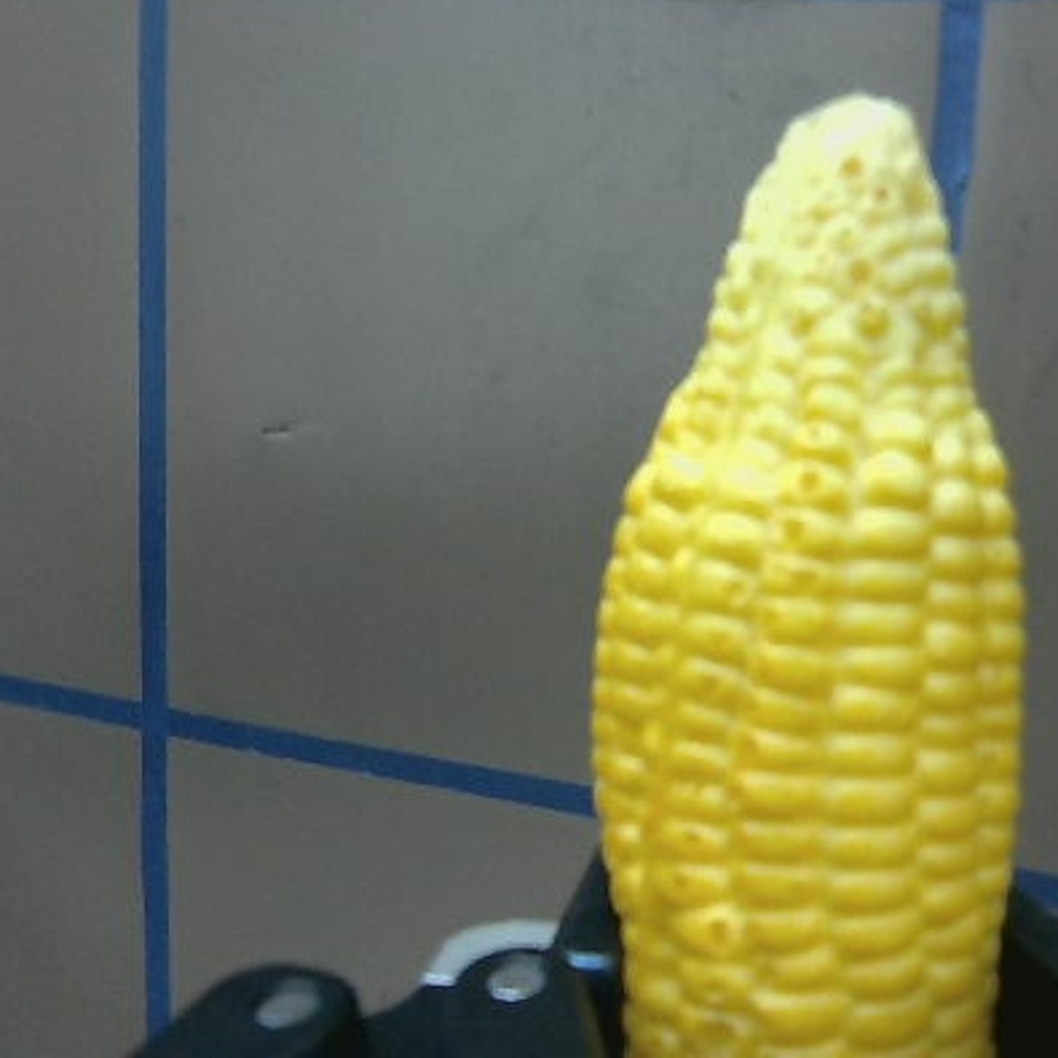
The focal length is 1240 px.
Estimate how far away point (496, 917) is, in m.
0.38
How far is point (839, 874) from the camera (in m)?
0.12
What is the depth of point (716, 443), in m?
0.13
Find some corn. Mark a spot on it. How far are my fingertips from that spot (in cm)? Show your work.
Where the fingertips would meet: at (764, 864), depth ≈ 16.0 cm
Corn: at (812, 641), depth ≈ 11.8 cm
Forward = object depth - fingertip depth = 11.8 - 16.0 = -4.2 cm
Right of the fingertips ≈ 0.1 cm
Down from the fingertips ≈ -3.7 cm
Total distance = sqrt(forward^2 + right^2 + down^2) = sqrt((-4.2)^2 + 0.1^2 + (-3.7)^2) = 5.6 cm
